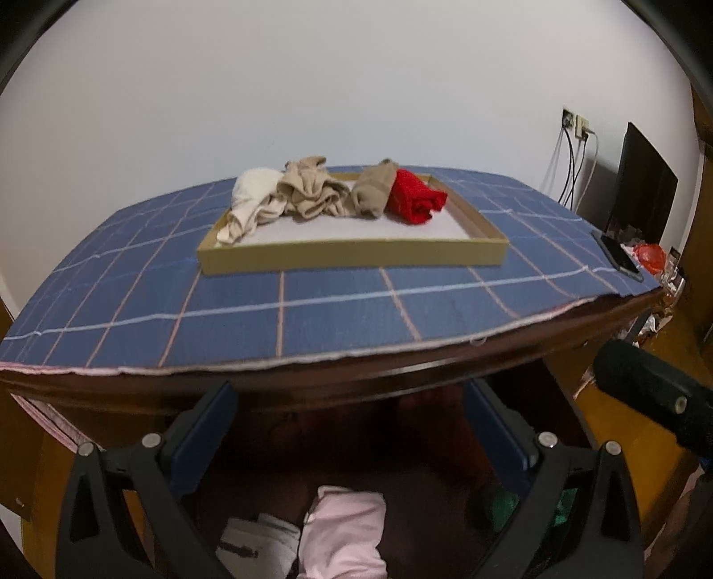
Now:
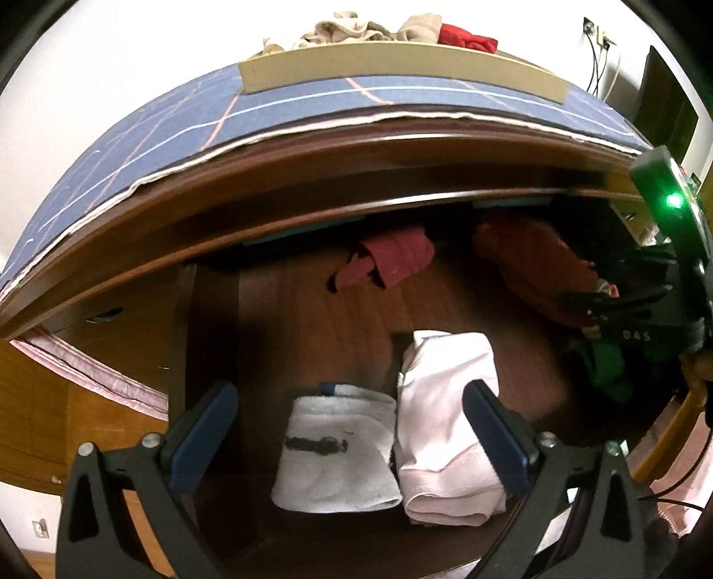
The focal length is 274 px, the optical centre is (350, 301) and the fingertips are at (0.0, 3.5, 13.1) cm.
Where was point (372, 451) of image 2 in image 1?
[275, 563]
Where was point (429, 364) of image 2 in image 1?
[327, 511]
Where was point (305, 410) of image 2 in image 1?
[235, 526]
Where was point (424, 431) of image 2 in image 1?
[313, 557]
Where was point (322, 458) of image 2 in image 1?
[241, 559]
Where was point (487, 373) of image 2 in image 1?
[373, 524]
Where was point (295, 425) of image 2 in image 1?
[227, 534]
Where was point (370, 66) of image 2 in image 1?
[311, 263]
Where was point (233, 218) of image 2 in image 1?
[187, 403]
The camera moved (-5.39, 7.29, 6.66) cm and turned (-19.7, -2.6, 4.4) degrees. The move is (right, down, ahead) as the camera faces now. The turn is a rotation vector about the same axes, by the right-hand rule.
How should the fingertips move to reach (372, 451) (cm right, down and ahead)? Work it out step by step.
Same point in image 1: (275, 563)
Lens distortion: too large to triangulate
Estimated depth ~ 14.4 cm
Right of the camera ~ 1.3 cm
Down from the camera ~ 8.9 cm
Offset = (right, down, depth) - fingertips = (1.3, 8.9, 14.4) - (0.0, 3.5, 13.1) = (1.3, 5.4, 1.3) cm
Would the fingertips close on that exact spot? no
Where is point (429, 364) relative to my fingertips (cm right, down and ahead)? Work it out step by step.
Same point in image 1: (327, 511)
Lens distortion: too large to triangulate
Estimated depth ~ 17.5 cm
Right of the camera ~ 5.3 cm
Down from the camera ~ 4.2 cm
Offset = (right, down, depth) - fingertips = (5.3, 4.2, 17.5) - (0.0, 3.5, 13.1) = (5.3, 0.7, 4.4) cm
Would the fingertips close on that exact spot? no
